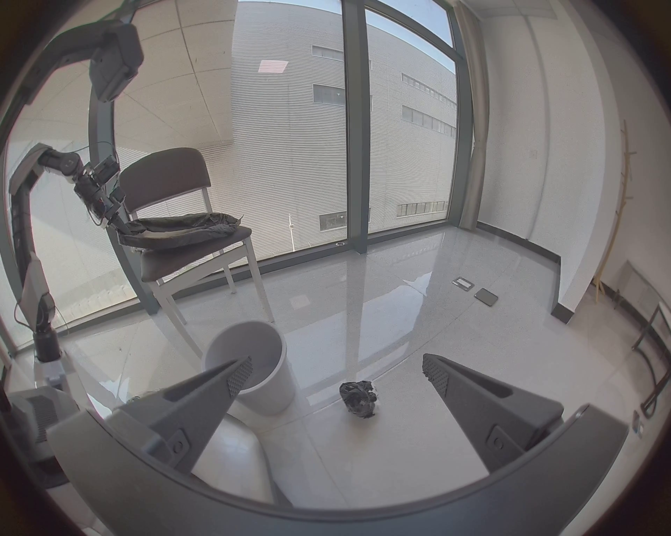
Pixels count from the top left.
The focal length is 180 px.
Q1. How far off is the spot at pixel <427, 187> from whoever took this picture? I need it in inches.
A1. 65.5

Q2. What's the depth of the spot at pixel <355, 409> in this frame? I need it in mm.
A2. 390

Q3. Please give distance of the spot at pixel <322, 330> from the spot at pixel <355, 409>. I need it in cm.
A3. 38.5

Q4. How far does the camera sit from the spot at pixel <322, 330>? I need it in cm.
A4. 74.7

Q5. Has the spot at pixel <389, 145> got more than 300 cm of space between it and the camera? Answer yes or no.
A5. no

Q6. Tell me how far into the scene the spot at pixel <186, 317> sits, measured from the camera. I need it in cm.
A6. 78.3

